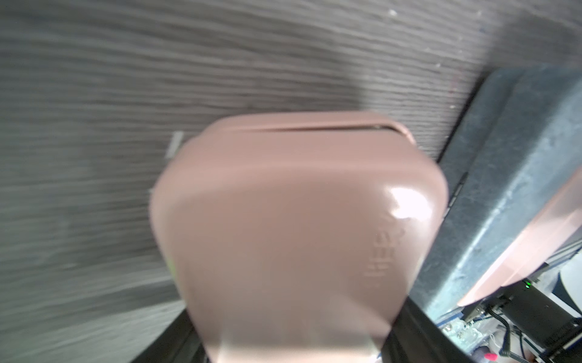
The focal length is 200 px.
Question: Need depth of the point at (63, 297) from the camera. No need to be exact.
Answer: 7 centimetres.

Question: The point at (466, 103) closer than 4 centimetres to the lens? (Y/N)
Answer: N.

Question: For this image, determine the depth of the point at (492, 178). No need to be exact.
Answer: 9 centimetres.

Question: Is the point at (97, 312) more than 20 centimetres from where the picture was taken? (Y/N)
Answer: N.

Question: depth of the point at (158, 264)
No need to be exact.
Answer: 8 centimetres.

